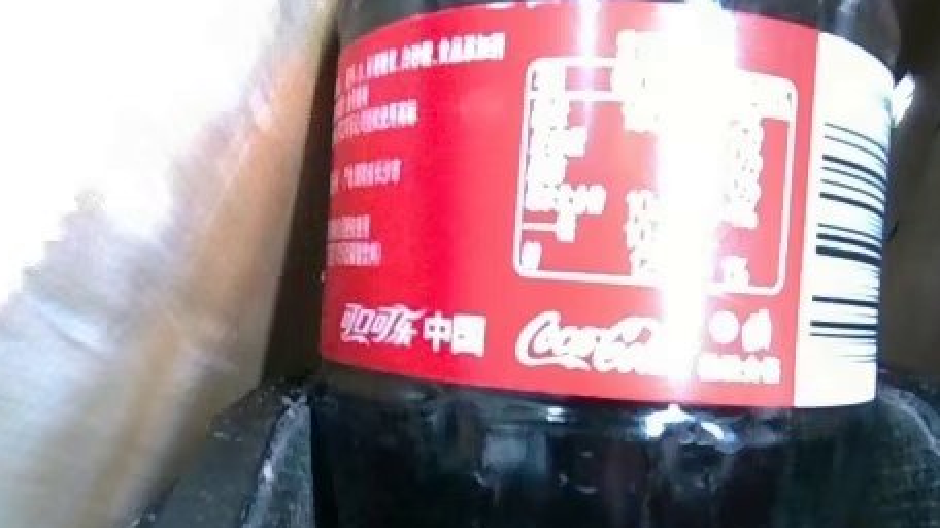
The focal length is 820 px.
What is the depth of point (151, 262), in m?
0.070
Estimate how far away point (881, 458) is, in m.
0.079
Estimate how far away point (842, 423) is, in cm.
7.5
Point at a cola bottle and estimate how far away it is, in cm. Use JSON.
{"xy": [619, 31], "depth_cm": 6.8}
